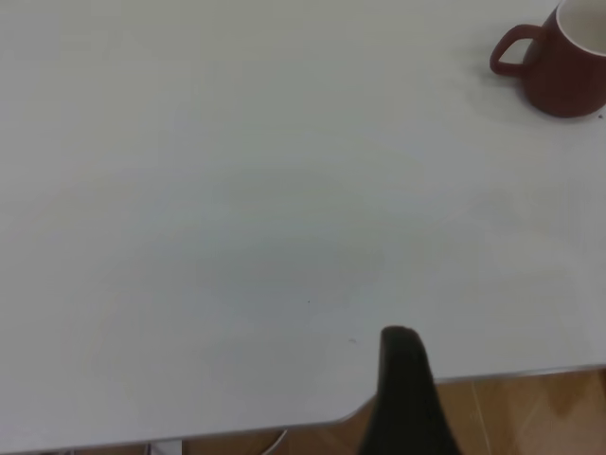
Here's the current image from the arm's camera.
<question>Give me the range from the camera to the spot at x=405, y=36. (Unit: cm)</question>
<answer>62.3 cm from the camera.</answer>
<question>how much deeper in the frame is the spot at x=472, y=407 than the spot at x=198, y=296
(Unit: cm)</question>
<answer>Around 87.7 cm deeper.</answer>
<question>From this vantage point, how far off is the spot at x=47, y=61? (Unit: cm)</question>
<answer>I'd estimate 60.3 cm.</answer>
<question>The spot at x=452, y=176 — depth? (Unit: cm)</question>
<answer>The camera is 54.9 cm from the spot at x=452, y=176.</answer>
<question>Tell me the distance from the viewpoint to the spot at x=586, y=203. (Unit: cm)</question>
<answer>53.9 cm or so.</answer>
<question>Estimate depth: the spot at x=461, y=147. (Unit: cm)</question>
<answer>About 56.4 cm.</answer>
